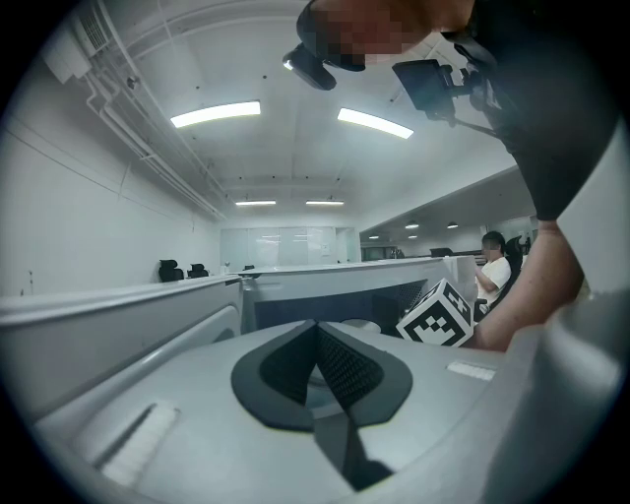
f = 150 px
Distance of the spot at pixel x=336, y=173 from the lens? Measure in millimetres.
4746 millimetres
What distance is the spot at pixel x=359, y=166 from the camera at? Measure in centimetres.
432.7 centimetres
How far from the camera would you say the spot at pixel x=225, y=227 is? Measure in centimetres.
526.9 centimetres
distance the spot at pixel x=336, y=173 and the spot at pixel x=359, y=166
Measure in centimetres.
83.7 centimetres
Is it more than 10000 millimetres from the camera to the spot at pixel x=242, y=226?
no
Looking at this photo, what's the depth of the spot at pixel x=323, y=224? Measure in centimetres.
608.4 centimetres
